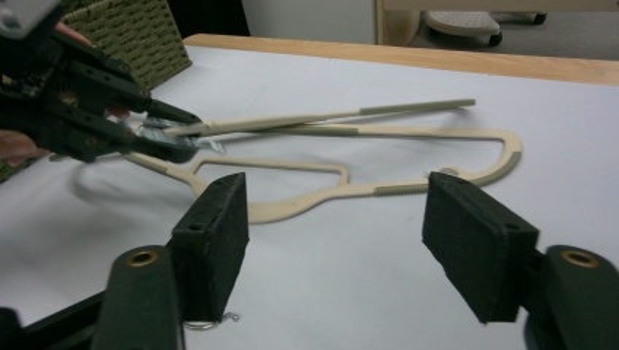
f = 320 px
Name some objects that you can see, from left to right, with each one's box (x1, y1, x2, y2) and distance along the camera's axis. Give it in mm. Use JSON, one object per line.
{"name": "beige plastic hanger", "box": [126, 124, 523, 223], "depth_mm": 250}
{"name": "beige plastic hanger", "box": [165, 99, 476, 137], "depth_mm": 250}
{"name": "office chair", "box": [426, 12, 546, 47], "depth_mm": 1617}

